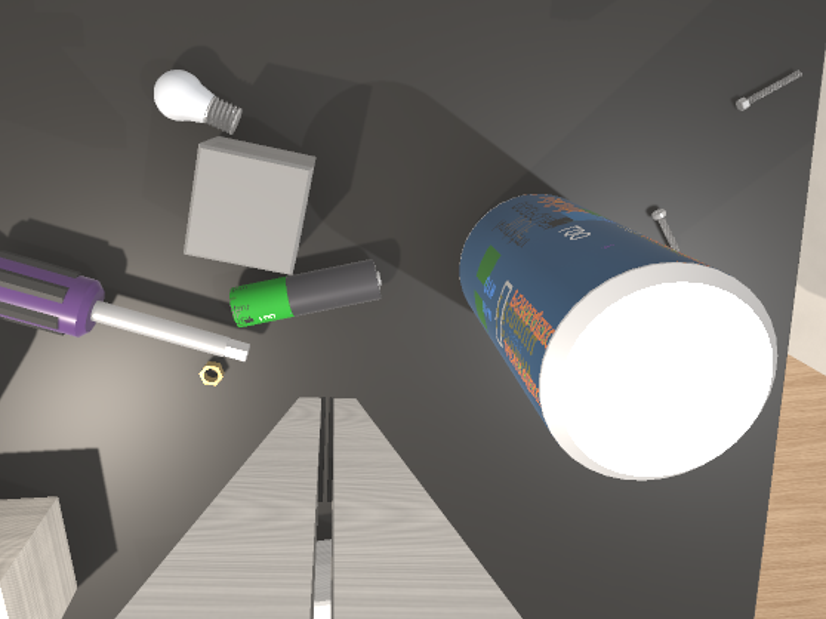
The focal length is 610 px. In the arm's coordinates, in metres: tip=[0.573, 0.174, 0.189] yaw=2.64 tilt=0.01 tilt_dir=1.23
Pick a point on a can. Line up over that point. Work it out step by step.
Can: pixel (619, 336)
Going straight down, the gripper lands at: (330, 258)
Gap right in the image: about 0.077 m
Gap up in the image: about 0.014 m, after correcting for the viewing angle (in raw pixels, the point is below the landing spot)
Image right, in the arm's axes = (cos(yaw), sin(yaw)) = (cos(2.64), sin(2.64)) = (-0.877, 0.481)
Image up, in the arm's axes = (-sin(yaw), cos(yaw)) = (-0.481, -0.877)
Move = gap right * image right + gap up * image up = 0.077 * (-0.877, 0.481) + 0.014 * (-0.481, -0.877) = (-0.074, 0.025) m
New position = tip + move = (0.573, 0.174) + (-0.074, 0.025) = (0.499, 0.199) m
Distance to move = sqrt((-0.074)^2 + 0.025^2) = 0.078 m
Lined up before moving (within 0.02 m)? 0.078 >= 0.02, so no
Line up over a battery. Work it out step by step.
Battery: pixel (305, 293)
Going straight down, the gripper lands at: (330, 258)
Gap right in the image: about -0.010 m
Gap up in the image: about -0.011 m
Image right, in the arm's axes = (cos(yaw), sin(yaw)) = (cos(2.64), sin(2.64)) = (-0.877, 0.481)
Image up, in the arm's axes = (-sin(yaw), cos(yaw)) = (-0.481, -0.877)
Move = gap right * image right + gap up * image up = -0.010 * (-0.877, 0.481) + (-0.011) * (-0.481, -0.877) = (0.014, 0.005) m
New position = tip + move = (0.573, 0.174) + (0.014, 0.005) = (0.587, 0.179) m
Distance to move = sqrt(0.014^2 + 0.005^2) = 0.015 m
Lined up before moving (within 0.02 m)? 0.015 < 0.02, so yes
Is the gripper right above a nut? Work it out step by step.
Nut: pixel (209, 379)
Going straight down, the gripper lands at: (330, 258)
Gap right in the image: about -0.055 m
Gap up in the image: about -0.061 m
Image right, in the arm's axes = (cos(yaw), sin(yaw)) = (cos(2.64), sin(2.64)) = (-0.877, 0.481)
Image up, in the arm's axes = (-sin(yaw), cos(yaw)) = (-0.481, -0.877)
Move = gap right * image right + gap up * image up = -0.055 * (-0.877, 0.481) + (-0.061) * (-0.481, -0.877) = (0.078, 0.027) m
New position = tip + move = (0.573, 0.174) + (0.078, 0.027) = (0.651, 0.201) m
Distance to move = sqrt(0.078^2 + 0.027^2) = 0.083 m
Lined up (within 0.02 m)? 0.083 >= 0.02, so no
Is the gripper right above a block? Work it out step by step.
Block: pixel (247, 205)
Going straight down, the gripper lands at: (330, 258)
Gap right in the image: about -0.031 m
Gap up in the image: about 0.031 m
Image right, in the arm's axes = (cos(yaw), sin(yaw)) = (cos(2.64), sin(2.64)) = (-0.877, 0.481)
Image up, in the arm's axes = (-sin(yaw), cos(yaw)) = (-0.481, -0.877)
Move = gap right * image right + gap up * image up = -0.031 * (-0.877, 0.481) + 0.031 * (-0.481, -0.877) = (0.012, -0.042) m
New position = tip + move = (0.573, 0.174) + (0.012, -0.042) = (0.585, 0.132) m
Distance to move = sqrt(0.012^2 + (-0.042)^2) = 0.044 m
Lined up (within 0.02 m)? 0.044 >= 0.02, so no
